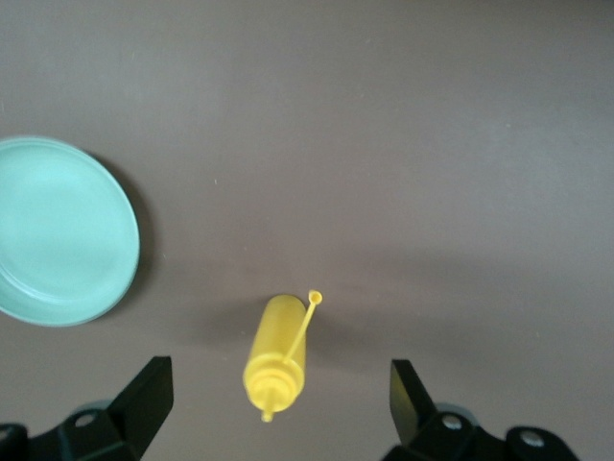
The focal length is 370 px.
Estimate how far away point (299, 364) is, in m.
0.30
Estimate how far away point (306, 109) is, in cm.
38.5
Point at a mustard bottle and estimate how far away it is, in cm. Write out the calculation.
Location: (279, 358)
Endpoints: (251, 348), (304, 359)
Apparent span = √((304 - 251)² + (359 - 348)²) = 54 px
Real span ≈ 4.6 cm
Depth = focal length · real span / apparent span = 370 · 4.6 / 54 = 31.5 cm
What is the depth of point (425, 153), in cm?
39.3
